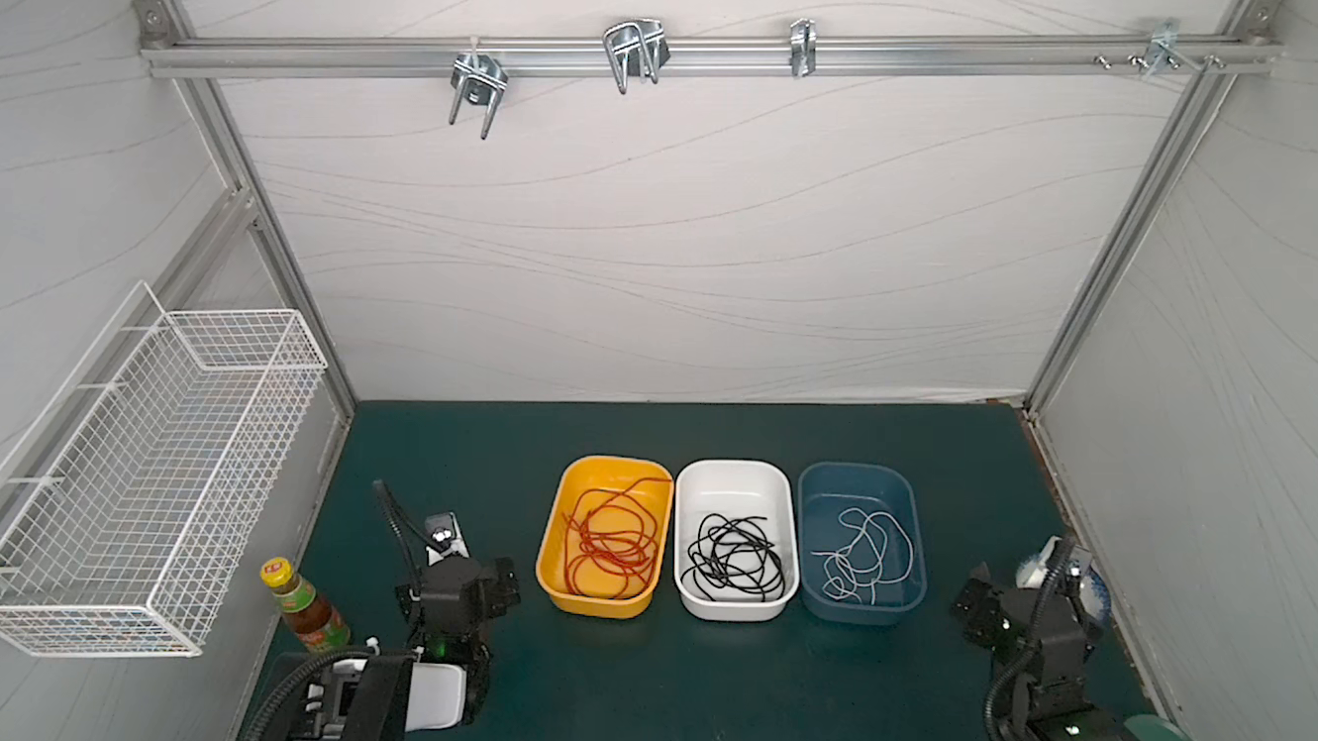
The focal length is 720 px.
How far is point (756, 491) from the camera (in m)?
1.093
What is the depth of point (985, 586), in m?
0.757
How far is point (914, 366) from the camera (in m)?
1.222
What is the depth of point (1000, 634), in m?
0.641
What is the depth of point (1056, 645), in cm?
60.0
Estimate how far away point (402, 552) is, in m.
0.697
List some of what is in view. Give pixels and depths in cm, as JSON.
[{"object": "red cable", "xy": [614, 542], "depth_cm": 105.6}, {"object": "black cable", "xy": [729, 553], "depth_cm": 102.4}, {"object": "sauce bottle yellow cap", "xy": [310, 618], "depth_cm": 85.6}, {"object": "white plastic tray", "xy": [737, 520], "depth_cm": 106.8}, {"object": "blue plastic tray", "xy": [862, 535], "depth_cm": 104.3}, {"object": "yellow plastic tray", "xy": [602, 539], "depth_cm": 101.6}]
